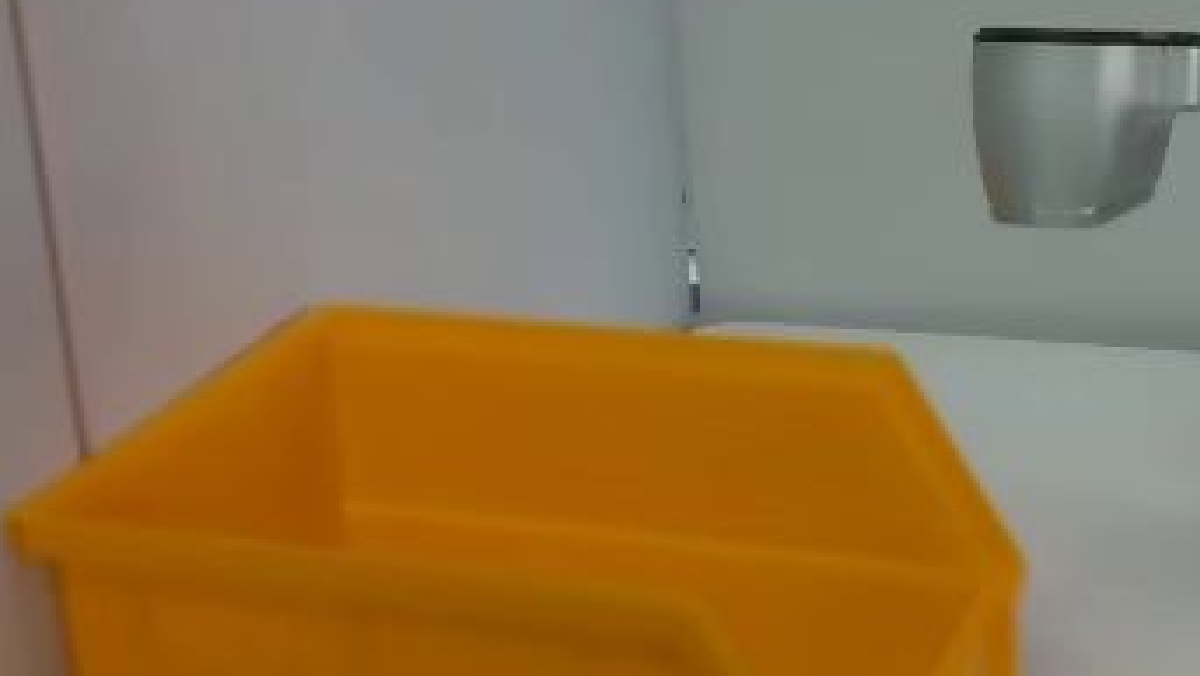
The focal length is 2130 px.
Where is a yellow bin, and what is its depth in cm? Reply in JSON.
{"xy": [421, 597], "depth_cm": 47.8}
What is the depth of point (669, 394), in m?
0.593
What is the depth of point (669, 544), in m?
0.605
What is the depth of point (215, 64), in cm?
58.9
